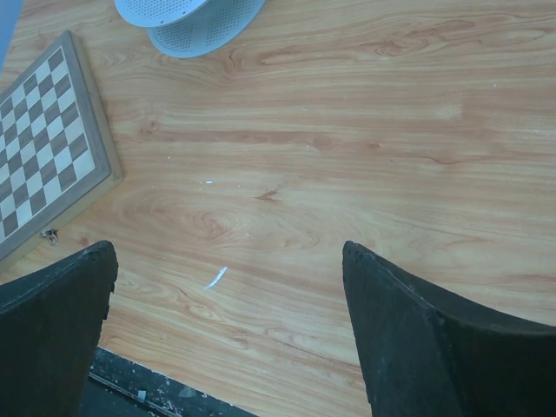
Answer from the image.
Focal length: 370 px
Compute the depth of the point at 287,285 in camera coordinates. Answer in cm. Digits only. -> 35.2
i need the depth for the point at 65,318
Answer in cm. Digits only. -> 10.1
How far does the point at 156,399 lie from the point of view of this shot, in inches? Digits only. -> 15.1
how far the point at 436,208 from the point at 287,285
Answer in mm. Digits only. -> 144
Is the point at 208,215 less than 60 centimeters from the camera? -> Yes
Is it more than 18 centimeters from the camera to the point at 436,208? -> Yes
